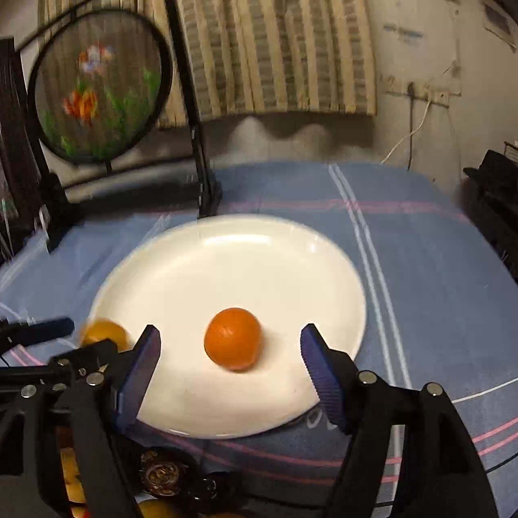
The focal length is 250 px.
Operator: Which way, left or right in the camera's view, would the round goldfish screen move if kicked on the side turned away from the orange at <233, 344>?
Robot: right
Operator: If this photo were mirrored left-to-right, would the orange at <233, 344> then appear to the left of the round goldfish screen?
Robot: yes
